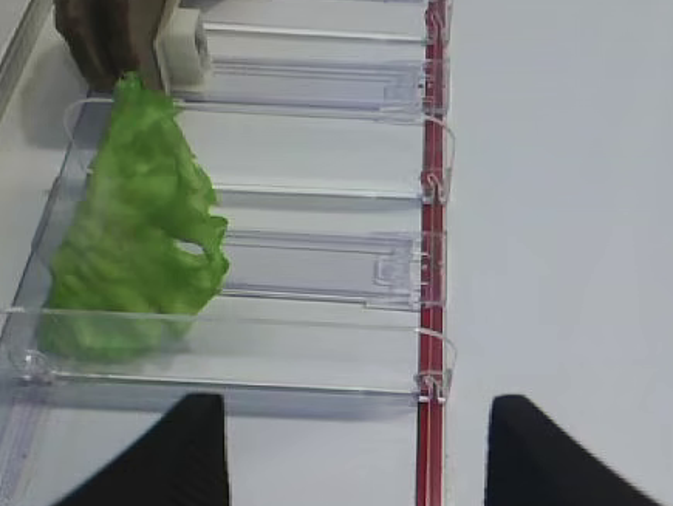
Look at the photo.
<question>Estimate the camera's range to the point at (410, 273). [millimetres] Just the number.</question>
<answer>348</answer>
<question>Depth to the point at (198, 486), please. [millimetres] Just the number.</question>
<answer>102</answer>
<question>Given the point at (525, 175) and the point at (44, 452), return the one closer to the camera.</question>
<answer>point at (44, 452)</answer>
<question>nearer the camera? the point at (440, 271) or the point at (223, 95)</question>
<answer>point at (440, 271)</answer>
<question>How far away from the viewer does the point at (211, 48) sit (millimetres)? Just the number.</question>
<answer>439</answer>
